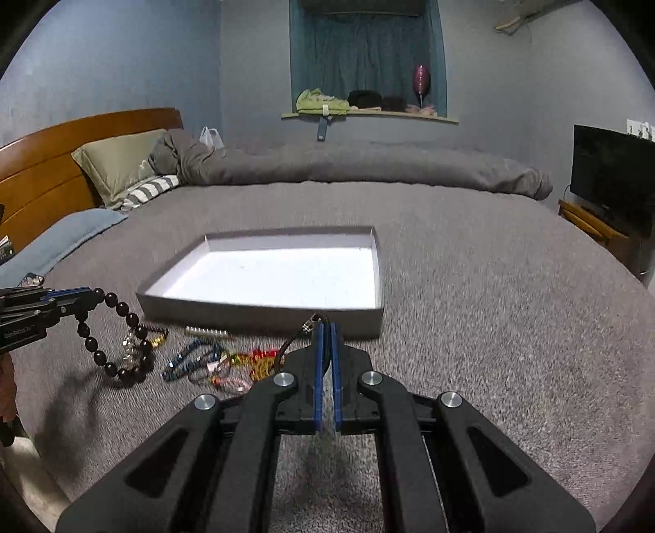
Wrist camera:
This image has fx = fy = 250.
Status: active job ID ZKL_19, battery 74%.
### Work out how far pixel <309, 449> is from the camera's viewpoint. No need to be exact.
5 inches

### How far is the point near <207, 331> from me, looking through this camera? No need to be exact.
9 inches

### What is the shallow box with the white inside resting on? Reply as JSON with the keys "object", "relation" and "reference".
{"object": "shallow box", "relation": "on", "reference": "bed"}

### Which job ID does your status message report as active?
ZKL_19

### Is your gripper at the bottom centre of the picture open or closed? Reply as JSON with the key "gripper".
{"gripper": "closed"}

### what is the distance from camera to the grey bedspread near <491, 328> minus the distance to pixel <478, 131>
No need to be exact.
-60 inches

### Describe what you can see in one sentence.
A bed with a grey cover holds an open, shallow box and a pile of bracelets, with one gripper in front of me and another at the left holding a dark beaded bracelet, in a bedroom with a window and a TV.

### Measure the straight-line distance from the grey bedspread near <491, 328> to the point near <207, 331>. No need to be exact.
11 inches

